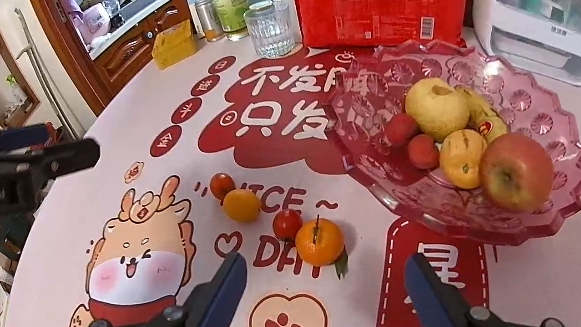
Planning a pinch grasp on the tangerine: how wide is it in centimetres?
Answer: 3.8 cm
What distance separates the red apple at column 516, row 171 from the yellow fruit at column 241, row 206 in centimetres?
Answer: 23.2 cm
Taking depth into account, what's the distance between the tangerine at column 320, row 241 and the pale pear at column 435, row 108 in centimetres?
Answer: 16.7 cm
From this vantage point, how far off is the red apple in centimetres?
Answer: 16.9 cm
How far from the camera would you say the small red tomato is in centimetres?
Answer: 23.5 cm
